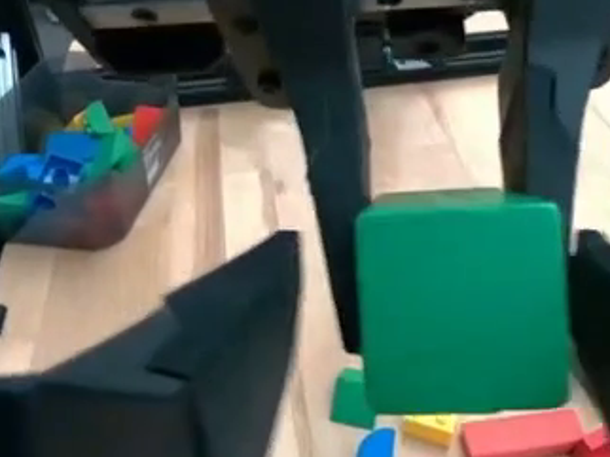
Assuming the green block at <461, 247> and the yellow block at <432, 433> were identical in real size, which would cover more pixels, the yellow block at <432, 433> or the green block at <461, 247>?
The green block.

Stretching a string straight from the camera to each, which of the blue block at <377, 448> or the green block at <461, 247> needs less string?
The green block.

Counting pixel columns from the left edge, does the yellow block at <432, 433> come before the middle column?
No.

